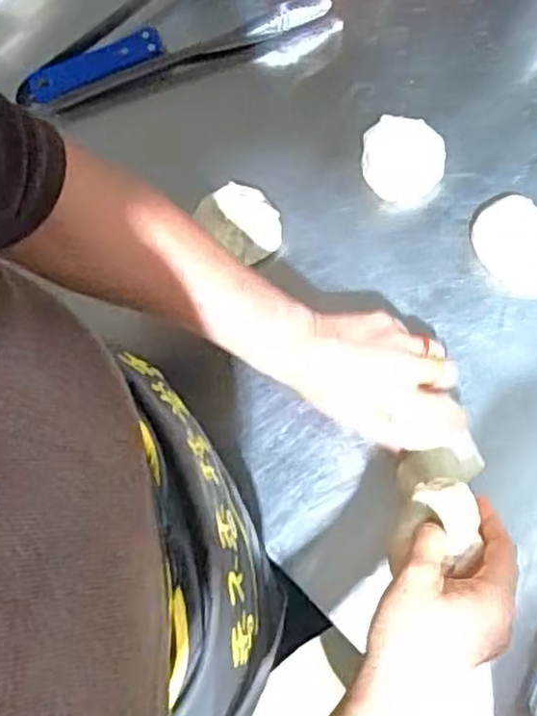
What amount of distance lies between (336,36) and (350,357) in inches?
13.12

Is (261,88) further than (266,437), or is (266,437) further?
(261,88)

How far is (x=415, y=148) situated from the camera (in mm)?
551

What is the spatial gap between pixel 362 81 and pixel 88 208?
1.022ft

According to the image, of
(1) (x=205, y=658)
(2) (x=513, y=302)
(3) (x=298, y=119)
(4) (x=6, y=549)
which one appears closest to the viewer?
(4) (x=6, y=549)

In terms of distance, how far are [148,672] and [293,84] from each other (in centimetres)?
51.4

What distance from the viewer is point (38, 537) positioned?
8.80 inches

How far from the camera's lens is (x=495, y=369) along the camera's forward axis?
0.54 m

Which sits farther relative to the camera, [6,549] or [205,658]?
[205,658]

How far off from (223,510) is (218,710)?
11.3 cm

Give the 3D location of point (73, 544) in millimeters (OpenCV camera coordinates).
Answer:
(-59, 57, 234)

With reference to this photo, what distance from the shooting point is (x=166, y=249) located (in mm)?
429

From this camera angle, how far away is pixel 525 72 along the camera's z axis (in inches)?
22.37

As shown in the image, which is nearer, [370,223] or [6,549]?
[6,549]

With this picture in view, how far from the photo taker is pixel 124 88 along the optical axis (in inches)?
24.84

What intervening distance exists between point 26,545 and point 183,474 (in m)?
0.21

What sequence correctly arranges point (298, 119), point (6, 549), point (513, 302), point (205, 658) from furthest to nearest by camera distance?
1. point (298, 119)
2. point (513, 302)
3. point (205, 658)
4. point (6, 549)

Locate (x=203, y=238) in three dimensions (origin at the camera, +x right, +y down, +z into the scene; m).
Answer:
(-0.038, -0.078, 0.439)

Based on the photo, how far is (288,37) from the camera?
609mm

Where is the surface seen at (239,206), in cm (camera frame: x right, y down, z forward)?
(-2.1, -12.7, 56.0)

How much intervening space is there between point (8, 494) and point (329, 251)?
39.9cm

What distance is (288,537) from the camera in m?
0.56

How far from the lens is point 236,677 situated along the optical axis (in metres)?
0.43
